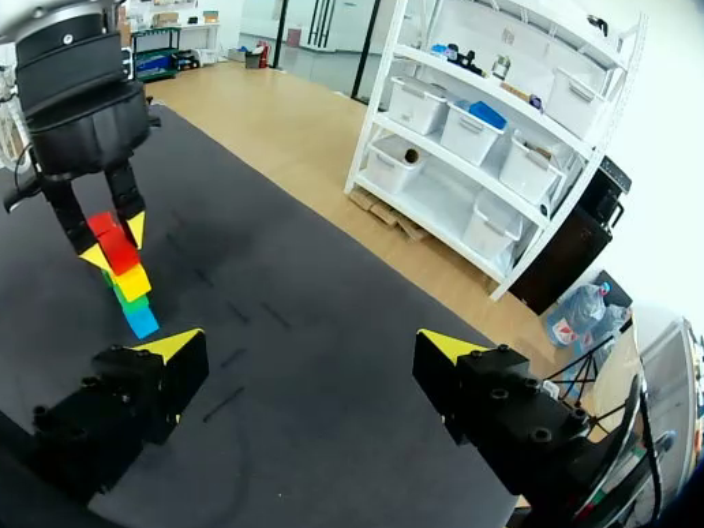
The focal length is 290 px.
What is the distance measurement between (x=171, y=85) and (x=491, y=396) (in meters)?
3.535

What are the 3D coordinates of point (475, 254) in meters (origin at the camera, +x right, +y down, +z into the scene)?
(0.665, -0.038, 1.454)

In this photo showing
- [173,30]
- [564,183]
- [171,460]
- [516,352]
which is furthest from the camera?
[173,30]

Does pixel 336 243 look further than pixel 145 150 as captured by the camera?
No

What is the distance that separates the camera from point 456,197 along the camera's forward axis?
1762 mm

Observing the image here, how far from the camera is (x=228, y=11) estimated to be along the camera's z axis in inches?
95.98

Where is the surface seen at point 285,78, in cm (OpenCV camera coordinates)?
(-78.4, -230.4, 298.8)

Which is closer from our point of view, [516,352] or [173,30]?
[516,352]

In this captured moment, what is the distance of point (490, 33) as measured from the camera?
1.087m

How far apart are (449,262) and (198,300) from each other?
146.9 cm

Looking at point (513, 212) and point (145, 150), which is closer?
point (145, 150)

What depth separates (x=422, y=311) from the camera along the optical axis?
398 millimetres

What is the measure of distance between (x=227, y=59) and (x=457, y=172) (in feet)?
11.804

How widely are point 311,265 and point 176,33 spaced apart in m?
3.581

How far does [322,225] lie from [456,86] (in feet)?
4.885

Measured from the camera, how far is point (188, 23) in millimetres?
2109

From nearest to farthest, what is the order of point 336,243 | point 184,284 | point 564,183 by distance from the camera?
point 184,284 < point 336,243 < point 564,183

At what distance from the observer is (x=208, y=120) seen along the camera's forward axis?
1.904 metres

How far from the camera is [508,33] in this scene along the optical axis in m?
1.029

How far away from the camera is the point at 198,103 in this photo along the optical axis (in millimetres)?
2075

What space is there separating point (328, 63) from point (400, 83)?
7.773ft

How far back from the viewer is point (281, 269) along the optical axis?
1.251 feet

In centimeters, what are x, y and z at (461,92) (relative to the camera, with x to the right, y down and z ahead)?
(66.9, -96.8, 137.3)
